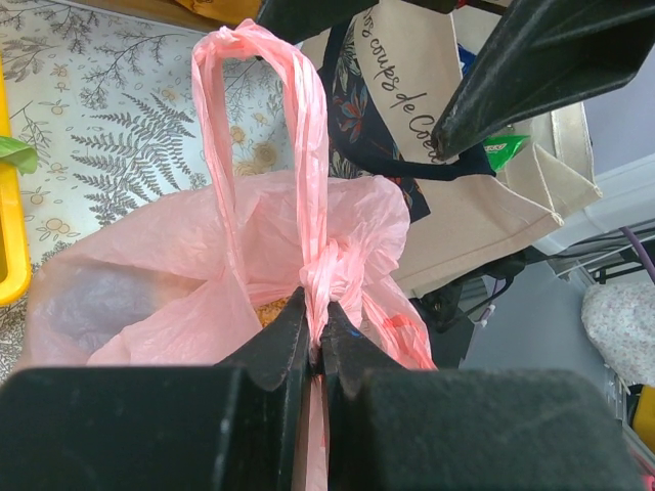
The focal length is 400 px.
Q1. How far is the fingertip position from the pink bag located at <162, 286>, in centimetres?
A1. approximately 16.7 cm

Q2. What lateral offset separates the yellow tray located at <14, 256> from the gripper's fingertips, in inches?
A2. 7.4 in to the left

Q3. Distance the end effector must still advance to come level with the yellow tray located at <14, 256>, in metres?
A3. approximately 0.071 m

